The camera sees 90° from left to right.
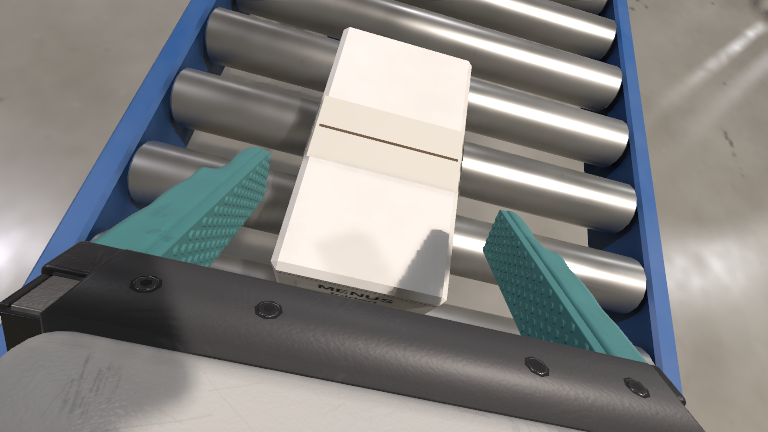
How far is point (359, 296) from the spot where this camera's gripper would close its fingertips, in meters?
0.069

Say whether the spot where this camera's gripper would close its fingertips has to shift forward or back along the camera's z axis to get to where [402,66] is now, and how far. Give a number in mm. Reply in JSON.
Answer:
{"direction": "forward", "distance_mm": 89}

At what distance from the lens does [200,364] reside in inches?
2.09

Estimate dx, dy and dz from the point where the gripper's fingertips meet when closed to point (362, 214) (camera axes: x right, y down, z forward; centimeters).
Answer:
(-1.2, 0.5, 3.8)

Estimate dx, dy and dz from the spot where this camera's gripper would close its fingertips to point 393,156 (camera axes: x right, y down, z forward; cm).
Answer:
(0.7, -3.2, 5.7)

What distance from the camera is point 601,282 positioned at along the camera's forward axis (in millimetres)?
308

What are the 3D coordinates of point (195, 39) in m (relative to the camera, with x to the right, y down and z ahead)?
(-0.165, -0.155, 0.336)

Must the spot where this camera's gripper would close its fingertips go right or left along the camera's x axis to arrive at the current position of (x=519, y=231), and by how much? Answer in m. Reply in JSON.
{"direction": "right", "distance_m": 0.059}

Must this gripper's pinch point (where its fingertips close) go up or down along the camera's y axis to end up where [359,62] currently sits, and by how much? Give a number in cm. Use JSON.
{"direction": "up", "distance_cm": 10.2}

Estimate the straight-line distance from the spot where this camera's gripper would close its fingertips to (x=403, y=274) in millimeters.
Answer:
50

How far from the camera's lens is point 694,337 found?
3.898 ft

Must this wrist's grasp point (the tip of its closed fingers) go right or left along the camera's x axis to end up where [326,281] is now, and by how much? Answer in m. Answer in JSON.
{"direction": "left", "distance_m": 0.031}

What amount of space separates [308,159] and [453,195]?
0.092 metres

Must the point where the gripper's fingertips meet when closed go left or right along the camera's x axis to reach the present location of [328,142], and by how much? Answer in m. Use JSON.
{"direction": "left", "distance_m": 0.034}

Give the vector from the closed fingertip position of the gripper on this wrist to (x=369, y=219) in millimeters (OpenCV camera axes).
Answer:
(-8, 8, 38)

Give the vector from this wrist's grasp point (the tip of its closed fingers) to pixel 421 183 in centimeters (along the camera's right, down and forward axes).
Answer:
(2.4, -1.4, 5.3)

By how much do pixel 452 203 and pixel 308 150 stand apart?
0.094 metres

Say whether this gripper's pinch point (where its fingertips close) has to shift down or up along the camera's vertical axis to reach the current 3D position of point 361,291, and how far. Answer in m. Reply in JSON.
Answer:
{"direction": "down", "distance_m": 0.049}

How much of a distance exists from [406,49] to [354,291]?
181 mm

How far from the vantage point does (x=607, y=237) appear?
1.251ft
